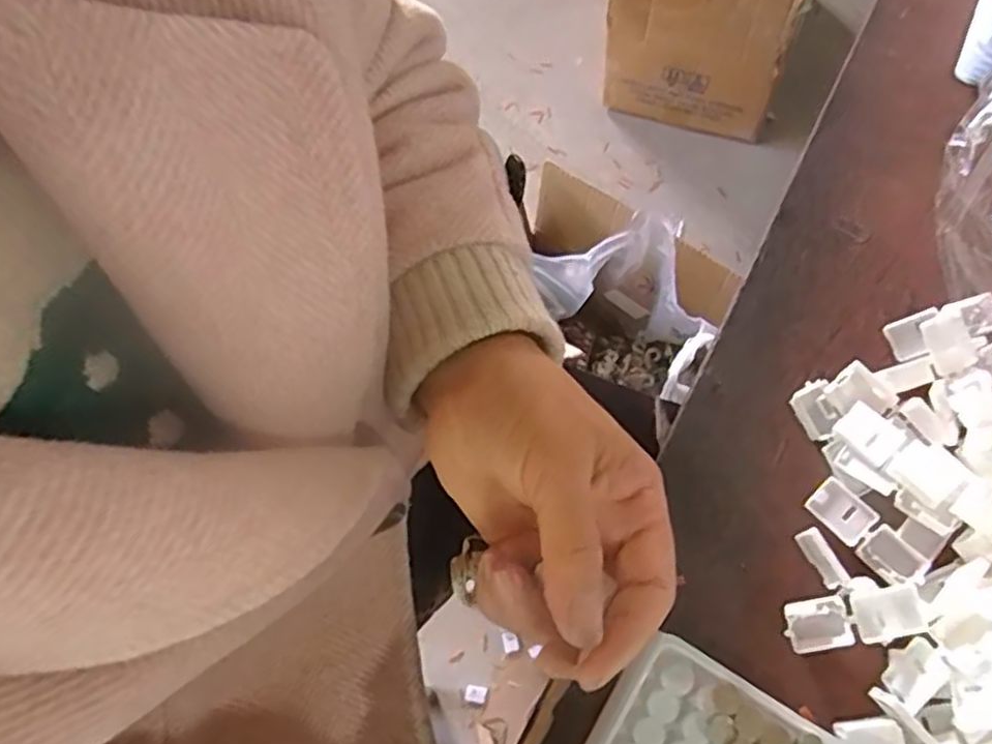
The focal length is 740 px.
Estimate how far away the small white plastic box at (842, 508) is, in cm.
33.8
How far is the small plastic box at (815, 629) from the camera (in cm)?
32.2
